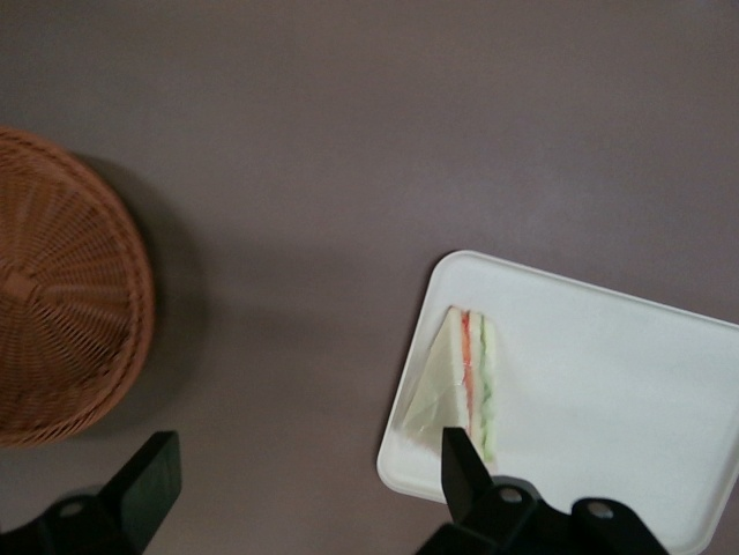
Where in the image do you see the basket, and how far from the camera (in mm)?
(69, 290), 438 mm

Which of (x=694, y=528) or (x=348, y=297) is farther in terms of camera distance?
(x=694, y=528)

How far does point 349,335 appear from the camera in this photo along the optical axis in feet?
1.518

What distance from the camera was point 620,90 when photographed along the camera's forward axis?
42.7 cm

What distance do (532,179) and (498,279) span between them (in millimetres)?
103

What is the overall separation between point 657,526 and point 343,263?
45.4 centimetres

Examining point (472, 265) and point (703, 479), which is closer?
point (472, 265)

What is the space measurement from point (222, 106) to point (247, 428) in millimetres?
328

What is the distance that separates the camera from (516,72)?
0.425m

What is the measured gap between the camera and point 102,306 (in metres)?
0.440

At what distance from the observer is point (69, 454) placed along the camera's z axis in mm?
479

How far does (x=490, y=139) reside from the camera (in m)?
0.434

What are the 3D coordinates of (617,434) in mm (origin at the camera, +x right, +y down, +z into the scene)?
(263, 162, 479)

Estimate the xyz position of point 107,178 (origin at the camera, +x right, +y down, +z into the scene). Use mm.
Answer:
(-259, -102, 436)

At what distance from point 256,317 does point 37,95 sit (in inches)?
11.61

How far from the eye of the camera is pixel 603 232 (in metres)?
0.447

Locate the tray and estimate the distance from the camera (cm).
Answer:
(624, 394), 47.2 cm

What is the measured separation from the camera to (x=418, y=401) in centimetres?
46.8

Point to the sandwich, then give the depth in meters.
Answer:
(468, 375), 0.465 meters
